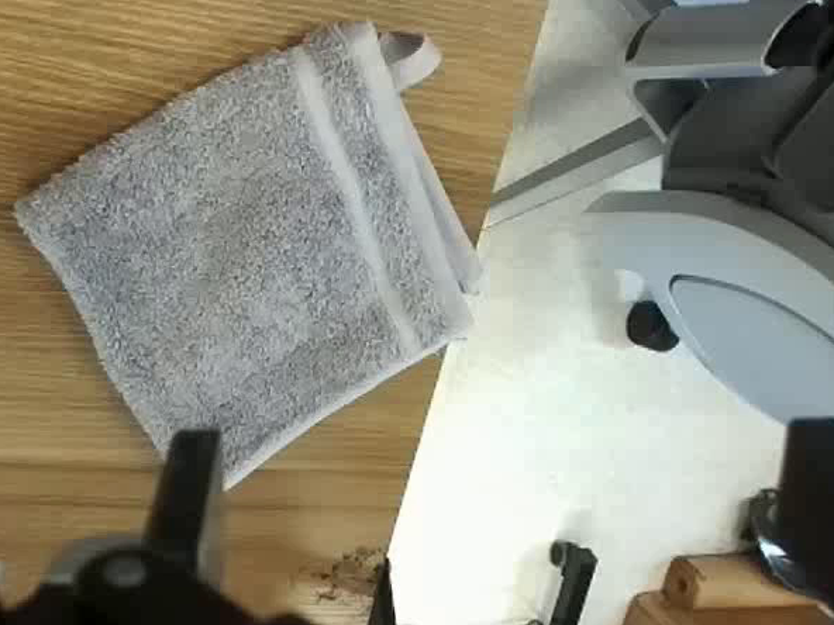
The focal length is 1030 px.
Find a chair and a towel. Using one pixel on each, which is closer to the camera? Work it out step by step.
Chair: pixel (769, 325), depth ≈ 67.5 cm
Towel: pixel (262, 242), depth ≈ 46.2 cm
Compare the depths: 46.2 < 67.5
Closer: towel
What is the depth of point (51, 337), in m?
0.48
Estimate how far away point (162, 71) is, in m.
0.44
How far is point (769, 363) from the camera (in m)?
0.70
